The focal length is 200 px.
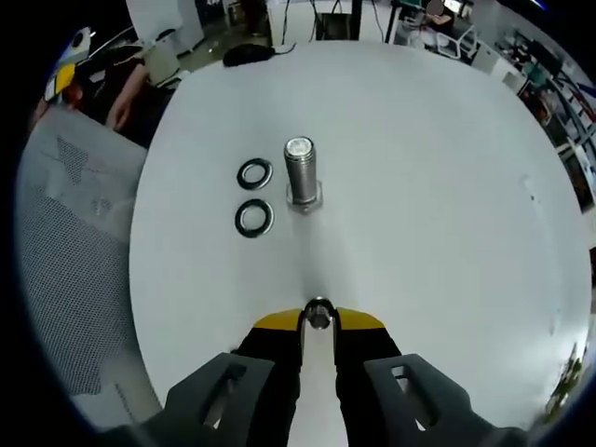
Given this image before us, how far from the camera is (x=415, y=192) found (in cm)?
17.2

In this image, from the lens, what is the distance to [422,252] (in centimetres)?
15.2

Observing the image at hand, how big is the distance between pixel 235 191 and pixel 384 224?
14.1 centimetres

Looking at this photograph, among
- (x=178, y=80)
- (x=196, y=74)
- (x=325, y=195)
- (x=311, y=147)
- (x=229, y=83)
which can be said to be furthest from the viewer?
(x=178, y=80)

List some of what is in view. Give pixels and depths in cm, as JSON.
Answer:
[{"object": "threaded stud", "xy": [300, 172], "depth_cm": 12.2}, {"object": "white worktop", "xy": [419, 185], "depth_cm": 17.4}, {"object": "washer", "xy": [318, 315], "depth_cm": 12.0}]

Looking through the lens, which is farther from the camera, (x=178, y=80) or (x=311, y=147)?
(x=178, y=80)

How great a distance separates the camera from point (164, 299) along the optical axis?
14.4 cm

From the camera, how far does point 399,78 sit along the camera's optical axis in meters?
0.250

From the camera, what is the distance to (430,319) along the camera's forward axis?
0.131 m

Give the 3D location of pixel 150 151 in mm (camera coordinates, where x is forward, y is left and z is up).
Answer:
(215, 249, 111)

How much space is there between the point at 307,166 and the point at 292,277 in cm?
8.5

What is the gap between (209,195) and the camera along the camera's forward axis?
179 millimetres

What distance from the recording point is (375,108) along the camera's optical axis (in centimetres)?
21.5

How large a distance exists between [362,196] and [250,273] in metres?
0.117

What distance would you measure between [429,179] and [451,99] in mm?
233

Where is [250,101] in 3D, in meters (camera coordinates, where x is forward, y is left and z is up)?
(0.230, 0.085, 0.172)

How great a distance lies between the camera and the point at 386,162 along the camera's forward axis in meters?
0.184

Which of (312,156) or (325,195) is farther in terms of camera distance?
(325,195)
